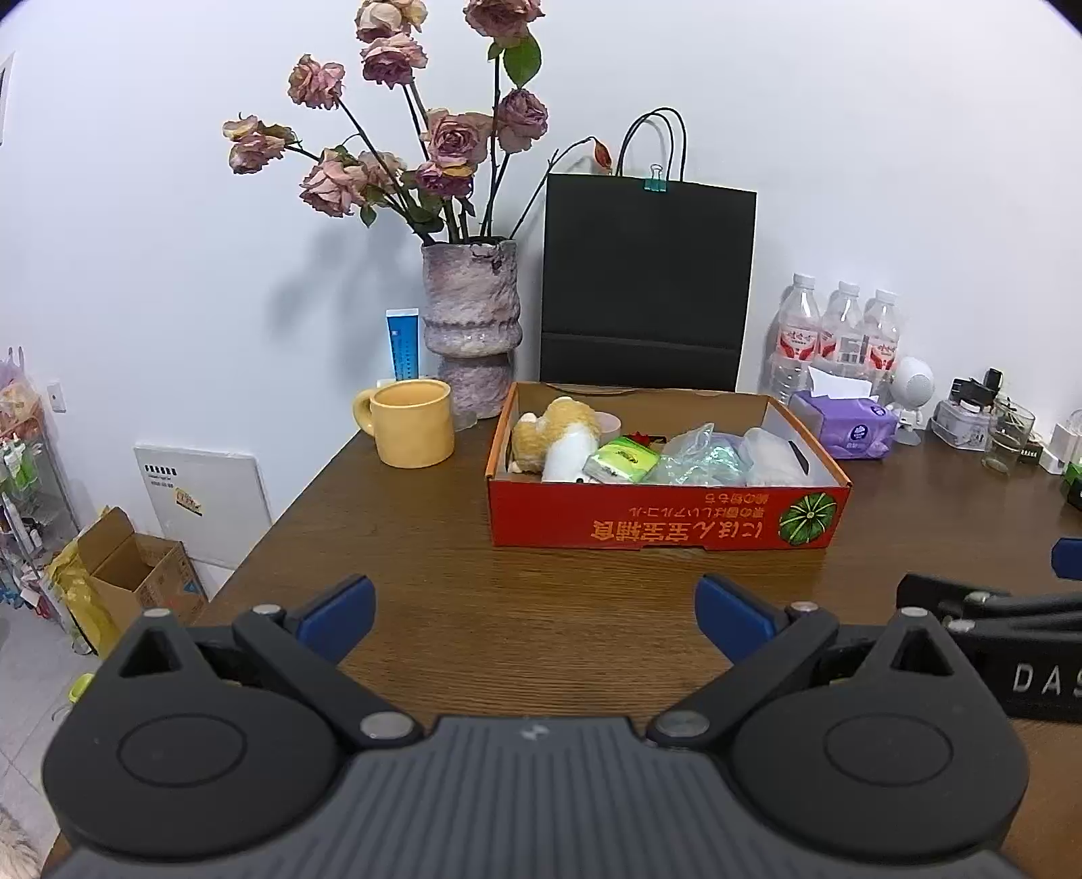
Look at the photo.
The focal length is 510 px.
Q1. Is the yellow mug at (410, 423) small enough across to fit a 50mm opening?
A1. Nope.

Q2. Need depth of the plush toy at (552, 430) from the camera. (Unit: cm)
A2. Around 48.5cm.

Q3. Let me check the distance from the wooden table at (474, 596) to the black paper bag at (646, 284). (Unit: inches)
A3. Around 16.0in.

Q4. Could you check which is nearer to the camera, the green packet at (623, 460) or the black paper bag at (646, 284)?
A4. The green packet.

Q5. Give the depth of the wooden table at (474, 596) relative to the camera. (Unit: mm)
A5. Around 387mm.

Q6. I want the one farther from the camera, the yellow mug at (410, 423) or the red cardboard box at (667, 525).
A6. The yellow mug.

